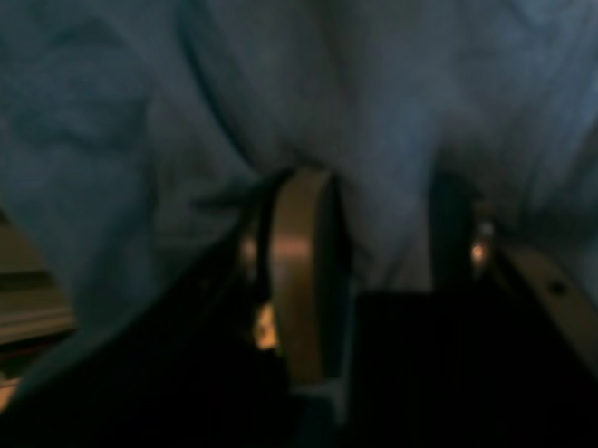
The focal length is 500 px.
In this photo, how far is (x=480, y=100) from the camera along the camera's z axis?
0.349 feet

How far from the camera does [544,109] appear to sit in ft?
0.342

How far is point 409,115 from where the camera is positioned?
10.7 cm

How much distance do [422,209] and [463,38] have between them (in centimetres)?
3.8

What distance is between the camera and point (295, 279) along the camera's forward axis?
89mm

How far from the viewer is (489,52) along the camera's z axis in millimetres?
104

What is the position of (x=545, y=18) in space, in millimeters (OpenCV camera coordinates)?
(53, -44, 101)

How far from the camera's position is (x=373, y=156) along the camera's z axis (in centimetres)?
10.9

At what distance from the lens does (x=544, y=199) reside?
0.353ft

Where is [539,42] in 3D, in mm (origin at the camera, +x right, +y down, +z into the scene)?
(52, -39, 102)

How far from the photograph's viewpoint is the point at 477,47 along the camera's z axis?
105 mm

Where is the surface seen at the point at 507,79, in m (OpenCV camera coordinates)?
(0.046, -0.032, 0.105)

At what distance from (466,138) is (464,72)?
0.046ft

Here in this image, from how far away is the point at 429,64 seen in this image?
10.6 cm
